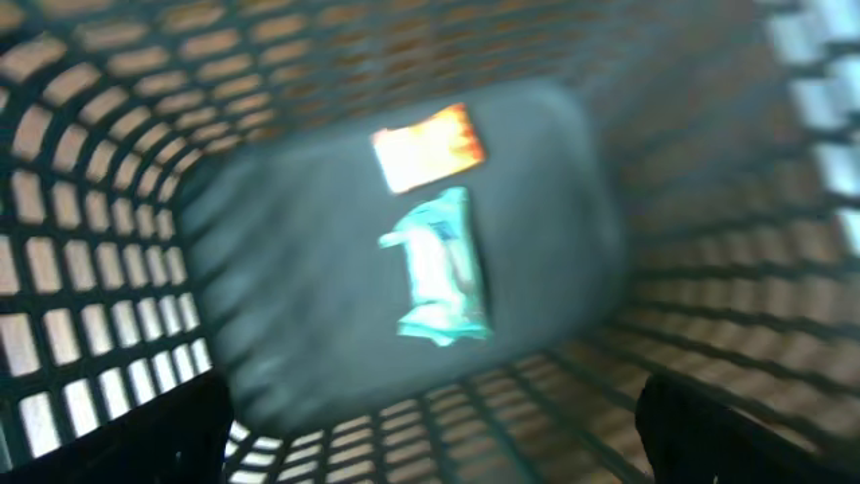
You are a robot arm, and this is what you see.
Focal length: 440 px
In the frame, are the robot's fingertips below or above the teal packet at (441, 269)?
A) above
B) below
B)
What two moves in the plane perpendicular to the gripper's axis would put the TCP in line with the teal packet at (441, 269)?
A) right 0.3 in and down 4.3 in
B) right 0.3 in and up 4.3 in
A)
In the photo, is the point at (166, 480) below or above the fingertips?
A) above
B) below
B)
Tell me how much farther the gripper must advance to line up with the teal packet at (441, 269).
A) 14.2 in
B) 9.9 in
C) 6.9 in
B)
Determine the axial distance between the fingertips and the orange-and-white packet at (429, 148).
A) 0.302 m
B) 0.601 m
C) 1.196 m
A)
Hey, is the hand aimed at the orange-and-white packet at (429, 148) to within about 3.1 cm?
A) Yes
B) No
A)
